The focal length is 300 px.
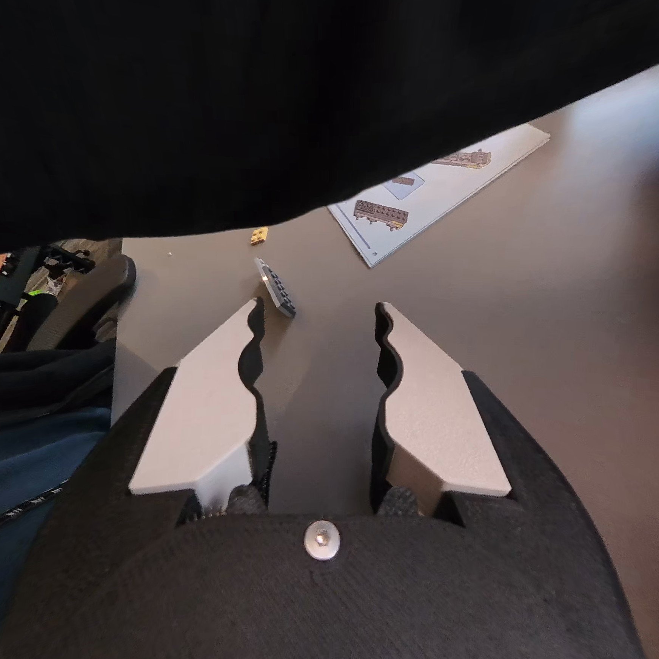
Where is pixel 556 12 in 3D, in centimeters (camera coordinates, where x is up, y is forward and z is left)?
(6.1, 5.9, -4.3)

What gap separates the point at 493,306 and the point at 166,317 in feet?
0.99

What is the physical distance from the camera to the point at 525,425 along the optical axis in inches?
5.12

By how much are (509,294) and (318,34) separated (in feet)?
0.45

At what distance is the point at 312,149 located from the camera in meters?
0.09

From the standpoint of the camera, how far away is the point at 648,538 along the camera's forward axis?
0.330 ft

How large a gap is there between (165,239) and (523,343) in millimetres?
429

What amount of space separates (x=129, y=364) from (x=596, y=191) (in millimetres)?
394

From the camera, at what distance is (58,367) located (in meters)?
0.30

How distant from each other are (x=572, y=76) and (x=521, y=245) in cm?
9.6

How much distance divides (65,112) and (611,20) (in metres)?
0.13

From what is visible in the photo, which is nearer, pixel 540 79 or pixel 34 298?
pixel 540 79

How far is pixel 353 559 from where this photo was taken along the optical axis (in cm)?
4.8

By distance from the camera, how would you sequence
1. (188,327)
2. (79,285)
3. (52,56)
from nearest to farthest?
(52,56)
(188,327)
(79,285)

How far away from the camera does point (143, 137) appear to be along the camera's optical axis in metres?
0.09

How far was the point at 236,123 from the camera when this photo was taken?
86mm

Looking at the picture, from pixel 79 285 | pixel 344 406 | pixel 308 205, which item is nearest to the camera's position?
pixel 308 205

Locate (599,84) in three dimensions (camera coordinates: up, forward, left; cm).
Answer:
(6.9, 8.7, -7.6)

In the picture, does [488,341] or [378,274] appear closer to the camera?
[488,341]

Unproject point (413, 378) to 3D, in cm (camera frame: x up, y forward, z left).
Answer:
(-1.4, 9.1, -2.5)

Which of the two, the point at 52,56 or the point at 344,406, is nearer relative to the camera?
the point at 52,56

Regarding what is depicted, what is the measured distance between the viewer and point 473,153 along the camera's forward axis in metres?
0.21

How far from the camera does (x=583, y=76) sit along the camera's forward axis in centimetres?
8.2
